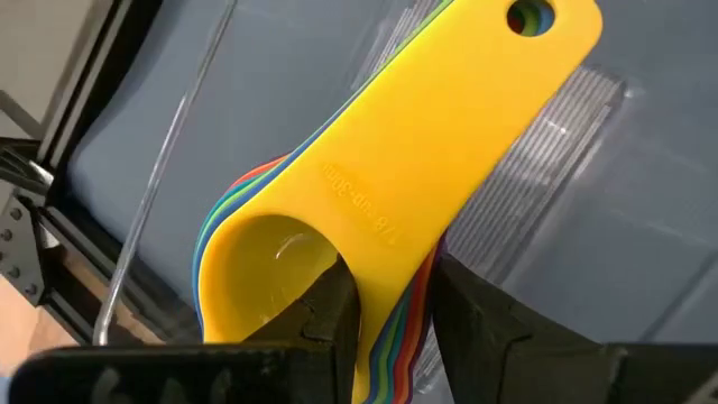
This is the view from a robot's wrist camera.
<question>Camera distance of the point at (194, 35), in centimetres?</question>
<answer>About 23.2 centimetres.</answer>
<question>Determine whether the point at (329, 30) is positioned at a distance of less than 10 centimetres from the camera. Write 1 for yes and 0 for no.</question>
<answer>0</answer>
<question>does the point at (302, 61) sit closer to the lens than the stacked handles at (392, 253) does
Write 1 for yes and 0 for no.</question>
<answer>0</answer>
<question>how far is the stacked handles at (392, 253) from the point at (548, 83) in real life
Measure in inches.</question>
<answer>About 2.0 inches.</answer>
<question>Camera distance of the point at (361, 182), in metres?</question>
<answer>About 0.084 metres.</answer>
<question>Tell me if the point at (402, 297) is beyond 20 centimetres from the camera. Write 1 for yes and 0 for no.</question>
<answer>0</answer>
